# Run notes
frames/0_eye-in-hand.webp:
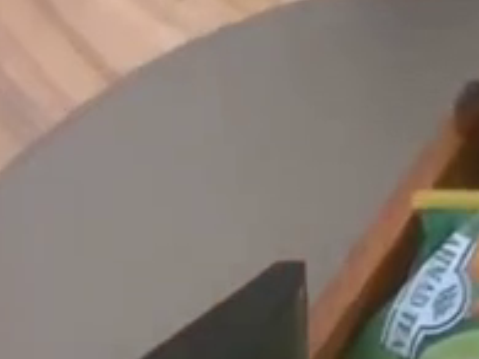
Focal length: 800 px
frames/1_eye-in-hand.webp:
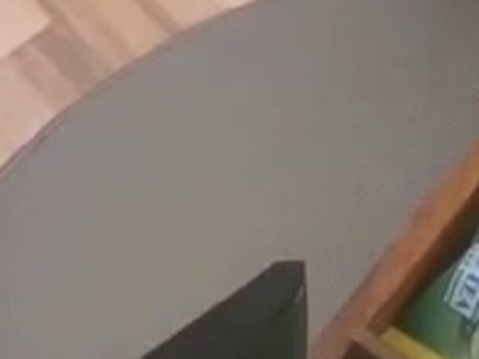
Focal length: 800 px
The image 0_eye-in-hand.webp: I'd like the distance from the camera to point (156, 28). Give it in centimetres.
approx. 31.3 centimeters

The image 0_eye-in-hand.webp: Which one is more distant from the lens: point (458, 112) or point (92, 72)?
point (92, 72)

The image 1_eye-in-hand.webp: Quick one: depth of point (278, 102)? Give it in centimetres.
approx. 27.9 centimeters

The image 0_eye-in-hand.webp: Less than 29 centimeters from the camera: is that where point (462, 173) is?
yep

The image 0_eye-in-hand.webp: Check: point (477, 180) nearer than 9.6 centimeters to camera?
nope

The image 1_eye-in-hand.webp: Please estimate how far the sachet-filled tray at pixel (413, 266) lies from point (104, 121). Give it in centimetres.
approx. 14.3 centimeters

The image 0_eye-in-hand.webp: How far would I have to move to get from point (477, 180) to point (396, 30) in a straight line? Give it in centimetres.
approx. 10.1 centimeters

